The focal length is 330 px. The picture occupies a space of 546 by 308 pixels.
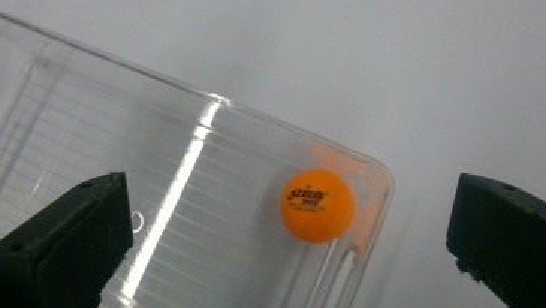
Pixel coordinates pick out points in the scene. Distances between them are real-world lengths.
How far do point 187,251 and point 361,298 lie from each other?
0.369 ft

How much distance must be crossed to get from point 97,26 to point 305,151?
0.601 ft

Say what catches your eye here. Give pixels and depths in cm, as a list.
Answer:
- ball [314,205]: 15.8 cm
- tray [213,99]: 22.5 cm

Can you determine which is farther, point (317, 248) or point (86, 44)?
point (86, 44)

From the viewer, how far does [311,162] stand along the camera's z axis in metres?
0.212

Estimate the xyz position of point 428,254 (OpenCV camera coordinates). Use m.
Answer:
(0.094, 0.061, 0.198)

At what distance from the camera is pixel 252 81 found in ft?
0.738

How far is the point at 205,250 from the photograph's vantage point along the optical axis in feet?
0.679

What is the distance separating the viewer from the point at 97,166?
0.222 m

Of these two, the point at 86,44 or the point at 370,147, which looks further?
the point at 86,44

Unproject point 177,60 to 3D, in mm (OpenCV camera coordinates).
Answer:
(-69, -67, 232)

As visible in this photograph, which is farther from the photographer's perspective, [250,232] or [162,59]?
[162,59]

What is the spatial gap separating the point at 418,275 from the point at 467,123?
0.100 metres

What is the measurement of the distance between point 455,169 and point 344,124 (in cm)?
7.3

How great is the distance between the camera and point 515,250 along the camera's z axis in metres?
0.072

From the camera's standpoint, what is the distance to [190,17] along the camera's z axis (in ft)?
0.776

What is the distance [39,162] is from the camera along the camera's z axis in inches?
8.91

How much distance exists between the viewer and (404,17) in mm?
223
